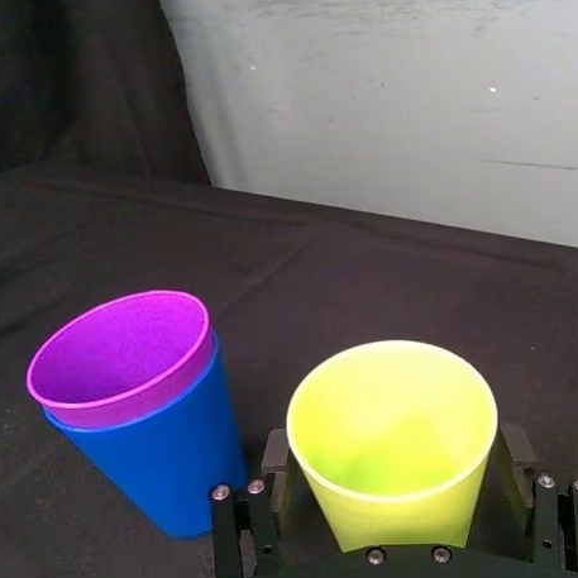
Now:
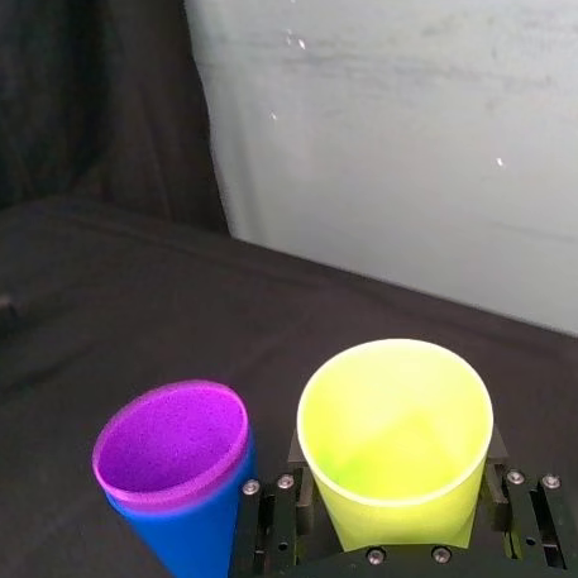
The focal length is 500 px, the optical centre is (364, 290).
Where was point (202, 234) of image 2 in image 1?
[181, 186]
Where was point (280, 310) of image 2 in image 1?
[263, 249]
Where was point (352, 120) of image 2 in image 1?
[334, 62]
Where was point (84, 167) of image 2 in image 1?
[56, 133]
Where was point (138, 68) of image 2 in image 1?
[104, 22]
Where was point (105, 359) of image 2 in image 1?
[76, 309]
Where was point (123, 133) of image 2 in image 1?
[95, 95]
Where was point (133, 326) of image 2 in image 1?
[106, 276]
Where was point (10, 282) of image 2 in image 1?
out of view
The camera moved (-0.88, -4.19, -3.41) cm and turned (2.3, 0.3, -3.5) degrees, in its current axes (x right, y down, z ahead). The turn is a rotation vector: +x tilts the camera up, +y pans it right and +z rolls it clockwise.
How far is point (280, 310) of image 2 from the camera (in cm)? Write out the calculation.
Same point in image 1: (263, 249)
Lens distortion: small
Corrected for the turn = (263, 249) rotated by (-2.3, -0.3, 3.5) degrees = (263, 263)
Parallax in y = 263 - 310 = -47 px
Pixels from centre = 263 - 290 = -27 px
Depth = (focal length * move down - pixels from centre * move ahead) / parallax = (500 * (-4.19) - (-27) * (-3.41)) / (-47) = (-2095 - 92.07) / (-47) = -2187.07 / (-47) = 46.5 cm
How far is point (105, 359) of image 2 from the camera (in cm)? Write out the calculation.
Same point in image 1: (76, 309)
Lens distortion: small
Corrected for the turn = (76, 309) rotated by (-2.3, -0.3, 3.5) degrees = (71, 311)
Parallax in y = 311 - 359 = -48 px
Pixels from centre = 311 - 290 = 21 px
Depth = (focal length * move down - pixels from centre * move ahead) / parallax = (500 * (-4.19) - 21 * (-3.41)) / (-48) = (-2095 - (-71.61)) / (-48) = -2023.39 / (-48) = 42.2 cm
